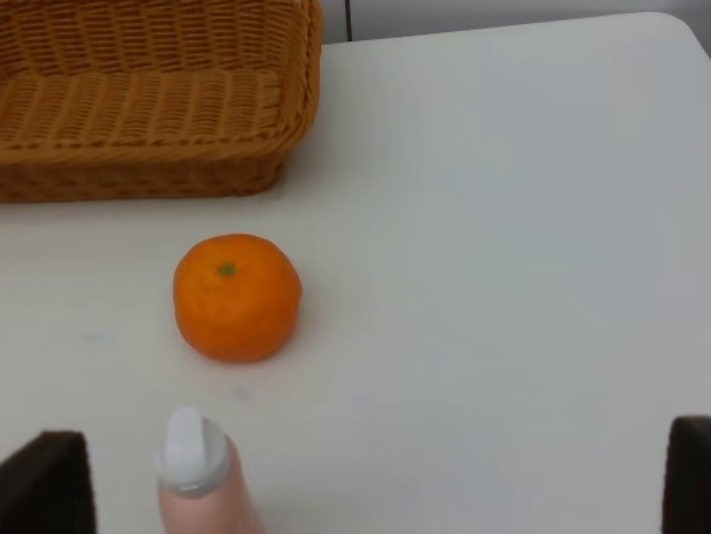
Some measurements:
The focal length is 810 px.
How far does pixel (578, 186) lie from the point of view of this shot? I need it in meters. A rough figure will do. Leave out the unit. 0.54
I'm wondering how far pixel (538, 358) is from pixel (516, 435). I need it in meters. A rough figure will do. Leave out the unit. 0.05
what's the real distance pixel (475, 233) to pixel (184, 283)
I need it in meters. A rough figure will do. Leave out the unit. 0.19
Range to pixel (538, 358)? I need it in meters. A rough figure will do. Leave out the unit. 0.46
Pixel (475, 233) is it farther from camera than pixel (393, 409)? yes
